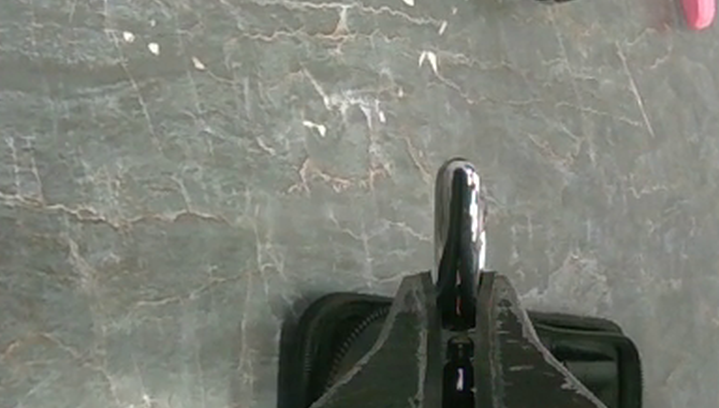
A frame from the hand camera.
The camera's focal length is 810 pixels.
Q: If I'm looking through this camera, how far away is the spot at pixel (109, 206) in centimeters? Roughly is fine.
A: 19
Q: What's the camera depth reading for the spot at pixel (160, 214) in centimeters? Roughly is fine.
A: 20
Q: Give me the depth of the spot at pixel (105, 375). [centimeters] Roughly is fine.
A: 19
